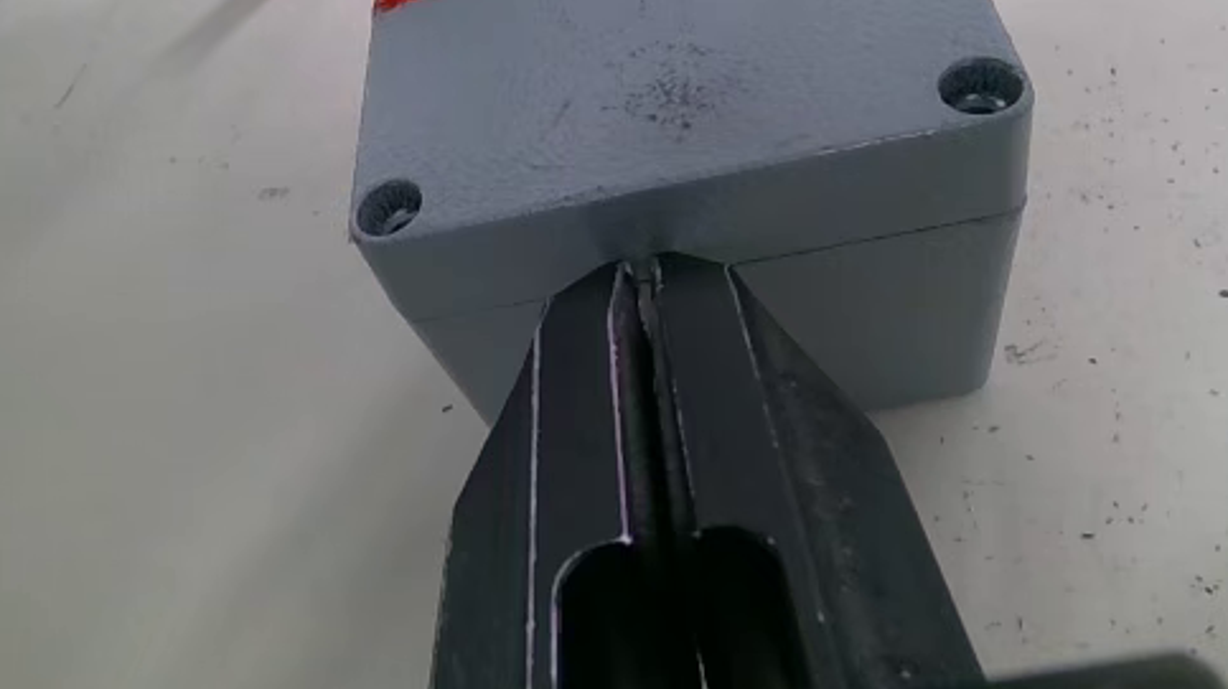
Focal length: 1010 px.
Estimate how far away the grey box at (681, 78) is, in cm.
10.4
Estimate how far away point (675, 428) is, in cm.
7.4
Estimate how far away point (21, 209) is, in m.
0.19
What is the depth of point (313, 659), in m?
0.13
